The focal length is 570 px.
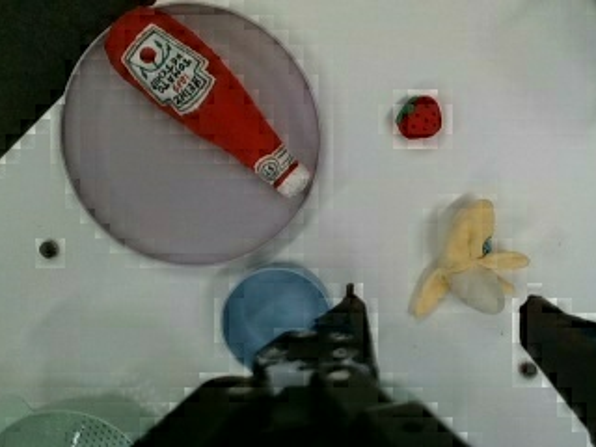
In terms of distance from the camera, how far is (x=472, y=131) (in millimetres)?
566

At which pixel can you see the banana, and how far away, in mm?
(470, 259), 554 mm

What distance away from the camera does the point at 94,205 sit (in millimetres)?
572

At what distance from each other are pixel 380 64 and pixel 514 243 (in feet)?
0.733

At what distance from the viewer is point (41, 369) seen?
0.583 meters

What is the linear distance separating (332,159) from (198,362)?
0.791 feet

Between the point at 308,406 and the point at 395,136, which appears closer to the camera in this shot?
the point at 308,406

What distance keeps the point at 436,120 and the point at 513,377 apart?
10.42 inches

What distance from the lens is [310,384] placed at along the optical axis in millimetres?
108

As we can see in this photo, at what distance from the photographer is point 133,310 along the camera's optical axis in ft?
1.907

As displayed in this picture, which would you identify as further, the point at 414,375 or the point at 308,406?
the point at 414,375

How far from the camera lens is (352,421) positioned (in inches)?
3.44

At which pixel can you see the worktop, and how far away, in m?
(583, 168), 0.560 m

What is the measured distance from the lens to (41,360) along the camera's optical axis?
583 mm

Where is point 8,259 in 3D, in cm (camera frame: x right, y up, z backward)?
(-28.4, -3.6, -58.7)

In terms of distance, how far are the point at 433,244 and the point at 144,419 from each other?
33.2cm

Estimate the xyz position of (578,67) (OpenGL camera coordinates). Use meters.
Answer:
(0.283, 0.157, -0.564)

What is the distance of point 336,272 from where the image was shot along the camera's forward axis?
0.568m
